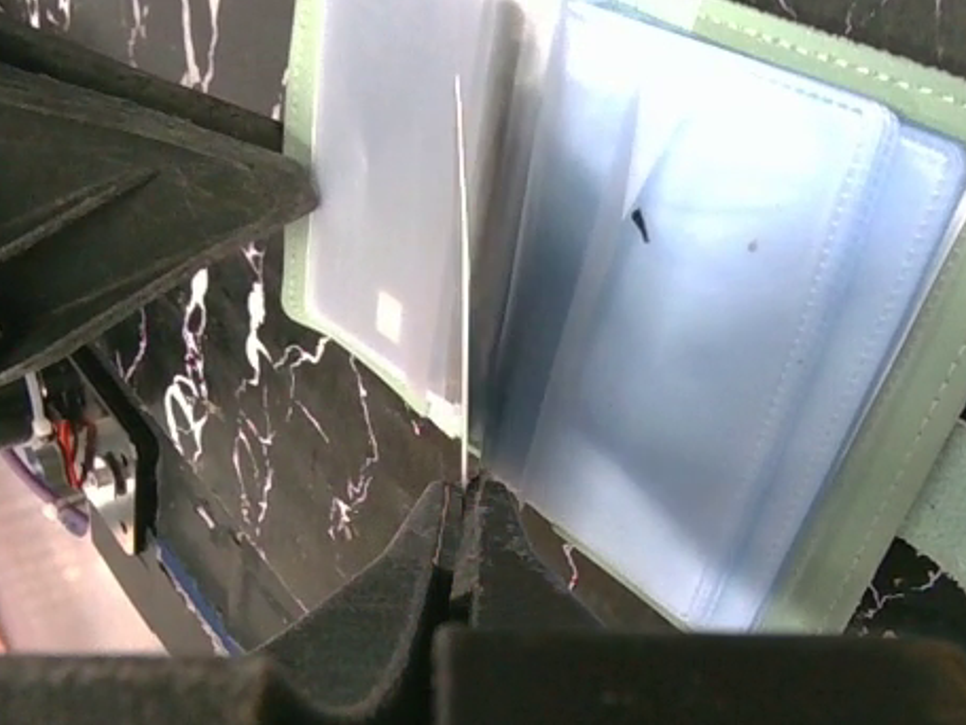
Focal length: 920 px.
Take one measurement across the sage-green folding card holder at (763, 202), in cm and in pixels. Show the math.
True size: about 9.8 cm
Opposite edges: (615, 574), (794, 26)
Apparent size = sqrt((794 - 615)^2 + (574 - 26)^2) = 576 px
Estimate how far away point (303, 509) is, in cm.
28.0
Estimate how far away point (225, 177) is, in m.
0.199
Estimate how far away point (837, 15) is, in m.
0.126
